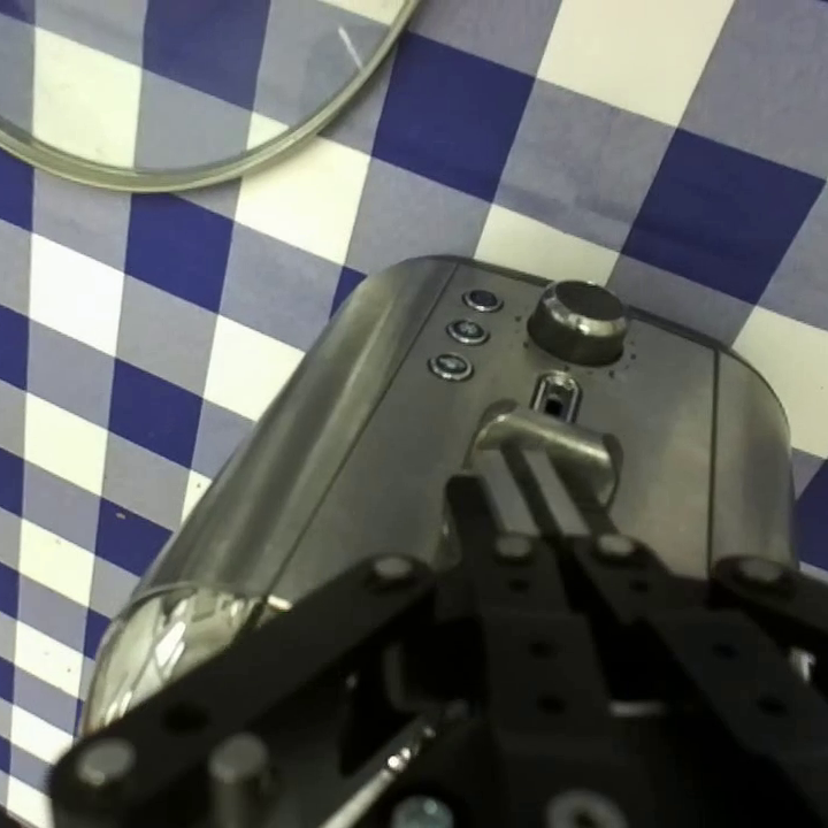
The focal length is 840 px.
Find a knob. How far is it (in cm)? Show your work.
Pixel: (575, 323)
Edges: (530, 314), (625, 330)
Size in pixels = sqrt((625 - 530)**2 + (330 - 314)**2) = 96 px
Real size ~ 2.6 cm
Depth = focal length * real size / size in pixels = 840 * 2.6 / 96 = 22.8 cm
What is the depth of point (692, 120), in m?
0.246
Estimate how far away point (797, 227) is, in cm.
24.9
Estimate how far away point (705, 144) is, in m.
0.247
